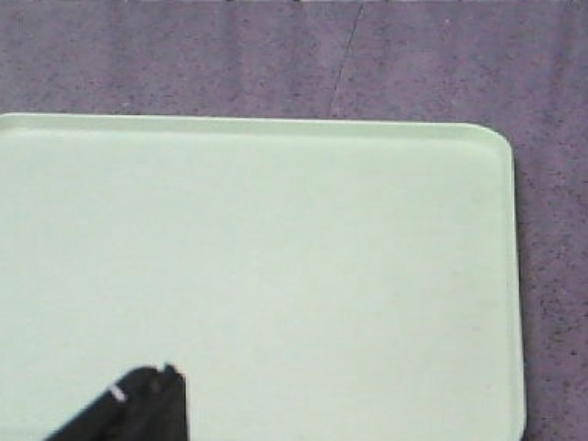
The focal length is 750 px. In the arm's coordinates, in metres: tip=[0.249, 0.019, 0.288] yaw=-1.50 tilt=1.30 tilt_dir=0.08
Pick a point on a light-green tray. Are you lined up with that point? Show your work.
Light-green tray: pixel (198, 274)
Going straight down, the gripper lands: below the image
Gap right in the image ≈ -0.113 m
Gap up in the image ≈ 0.231 m
Image right, in the arm's axes = (cos(yaw), sin(yaw)) = (cos(-1.50), sin(-1.50)) = (0.071, -0.997)
Image up, in the arm's axes = (-sin(yaw), cos(yaw)) = (0.997, 0.071)
Move = gap right * image right + gap up * image up = -0.113 * (0.071, -0.997) + 0.231 * (0.997, 0.071) = (0.222, 0.129) m
New position = tip + move = (0.249, 0.019) + (0.222, 0.129) = (0.471, 0.148) m
Distance to move = sqrt(0.222^2 + 0.129^2) = 0.257 m
Lined up (within 0.02 m)? 0.257 >= 0.02, so no
